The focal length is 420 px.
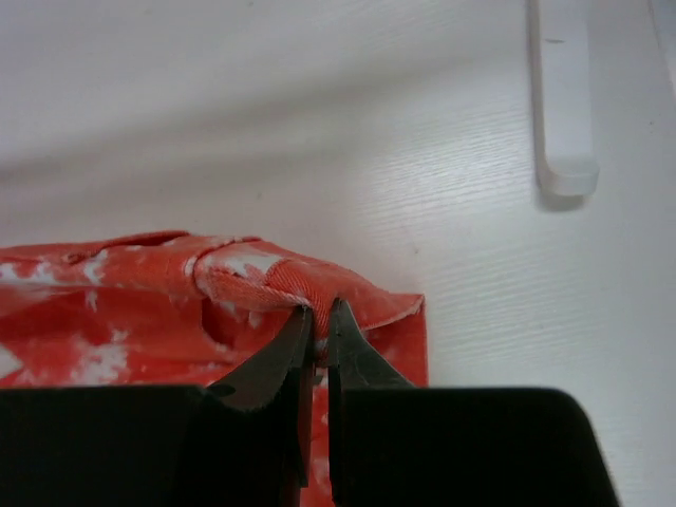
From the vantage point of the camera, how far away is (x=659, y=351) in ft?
0.833

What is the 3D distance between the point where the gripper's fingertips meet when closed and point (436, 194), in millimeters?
166

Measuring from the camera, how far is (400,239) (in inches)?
11.38

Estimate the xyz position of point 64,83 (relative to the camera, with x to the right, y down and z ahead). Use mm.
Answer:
(-236, -148, 354)

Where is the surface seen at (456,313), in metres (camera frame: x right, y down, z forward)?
(0.078, 0.038, 0.279)

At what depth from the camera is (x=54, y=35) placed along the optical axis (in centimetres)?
36.0

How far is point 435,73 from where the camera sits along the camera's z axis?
0.290 meters

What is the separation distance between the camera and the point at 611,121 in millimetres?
265

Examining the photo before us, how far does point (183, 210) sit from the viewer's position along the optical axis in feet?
1.065

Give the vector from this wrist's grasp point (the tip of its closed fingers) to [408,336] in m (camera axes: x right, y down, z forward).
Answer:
(0.049, 0.033, 0.122)

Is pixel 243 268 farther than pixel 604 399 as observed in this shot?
No

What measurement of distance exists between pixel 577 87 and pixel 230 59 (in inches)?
9.68

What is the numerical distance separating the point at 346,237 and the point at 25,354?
0.840 ft

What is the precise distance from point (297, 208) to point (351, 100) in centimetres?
8.7

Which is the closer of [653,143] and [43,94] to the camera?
[653,143]

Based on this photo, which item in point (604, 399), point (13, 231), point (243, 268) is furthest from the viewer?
point (13, 231)

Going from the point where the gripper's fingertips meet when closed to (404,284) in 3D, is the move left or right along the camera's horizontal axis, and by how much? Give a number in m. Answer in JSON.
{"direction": "right", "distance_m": 0.049}

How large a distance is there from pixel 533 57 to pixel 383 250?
161mm

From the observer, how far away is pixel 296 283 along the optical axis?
0.141 metres

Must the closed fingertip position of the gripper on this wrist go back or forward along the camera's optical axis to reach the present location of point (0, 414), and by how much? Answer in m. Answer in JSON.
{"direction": "back", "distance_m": 0.116}

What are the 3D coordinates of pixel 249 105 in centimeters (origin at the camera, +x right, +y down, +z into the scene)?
(-6.9, -11.6, 31.7)

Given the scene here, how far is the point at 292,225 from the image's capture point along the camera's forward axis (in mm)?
306

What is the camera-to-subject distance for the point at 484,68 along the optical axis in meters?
0.283

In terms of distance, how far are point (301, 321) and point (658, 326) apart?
248 millimetres

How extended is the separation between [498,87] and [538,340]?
0.171 m

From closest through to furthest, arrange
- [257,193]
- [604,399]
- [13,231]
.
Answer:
[604,399] < [257,193] < [13,231]

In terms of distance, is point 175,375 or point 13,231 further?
point 13,231
